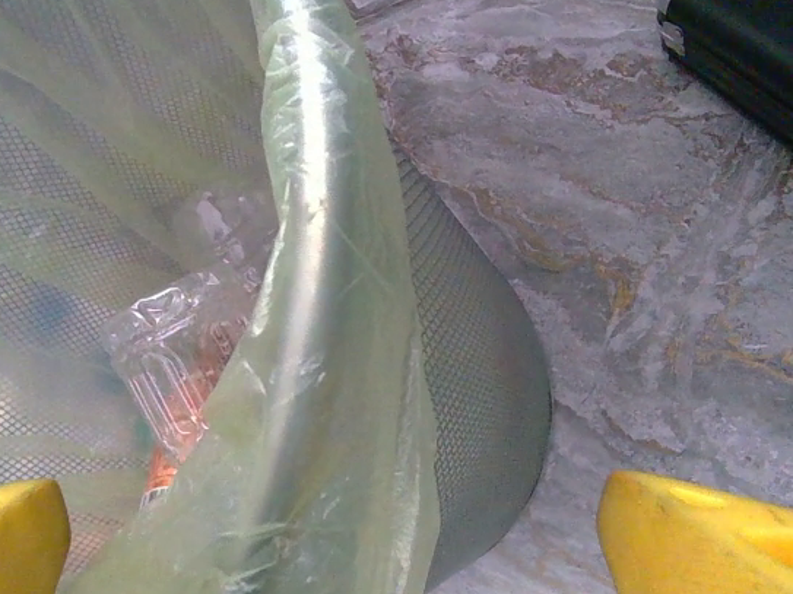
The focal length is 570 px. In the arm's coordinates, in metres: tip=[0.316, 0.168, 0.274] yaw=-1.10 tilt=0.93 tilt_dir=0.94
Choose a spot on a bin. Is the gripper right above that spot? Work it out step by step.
Bin: at (311, 302)
Going straight down, the gripper lands at: (334, 503)
Offset right in the picture ~ 0.014 m, ignoring height (the point only appears left of the landing spot because of the viewpoint)
Offset up in the picture ~ 0.024 m
Picture right, in the arm's axes = (cos(yaw), sin(yaw)) = (cos(-1.10), sin(-1.10)) = (0.454, -0.891)
Picture up, in the arm's axes = (-sin(yaw), cos(yaw)) = (0.891, 0.454)
Move = offset right * picture right + offset up * picture up = 0.014 * (0.454, -0.891) + 0.024 * (0.891, 0.454) = (0.028, -0.002) m
New position = tip + move = (0.316, 0.168) + (0.028, -0.002) = (0.344, 0.166) m
Distance to move = sqrt(0.028**2 + (-0.002)**2) = 0.028 m
Lined up (within 0.02 m)? 0.028 >= 0.02, so no
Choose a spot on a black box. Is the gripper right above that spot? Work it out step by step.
Black box: at (742, 10)
Going straight down, the gripper lands at: (334, 503)
Offset right in the picture ~ 0.112 m
Offset up in the picture ~ 0.207 m
Picture right, in the arm's axes = (cos(yaw), sin(yaw)) = (cos(-1.10), sin(-1.10)) = (0.454, -0.891)
Picture up, in the arm's axes = (-sin(yaw), cos(yaw)) = (0.891, 0.454)
Move = offset right * picture right + offset up * picture up = 0.112 * (0.454, -0.891) + 0.207 * (0.891, 0.454) = (0.235, -0.006) m
New position = tip + move = (0.316, 0.168) + (0.235, -0.006) = (0.551, 0.162) m
Distance to move = sqrt(0.235**2 + (-0.006)**2) = 0.235 m
Lined up (within 0.02 m)? 0.235 >= 0.02, so no
